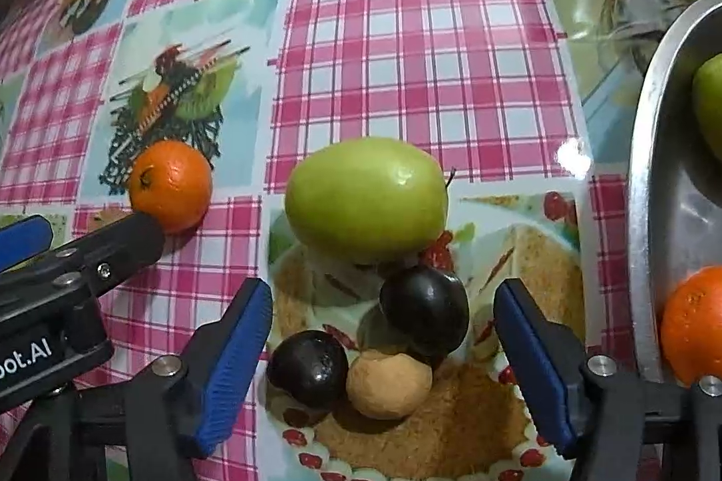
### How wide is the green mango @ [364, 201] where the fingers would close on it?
1.9 inches

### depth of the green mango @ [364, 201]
4.4 inches

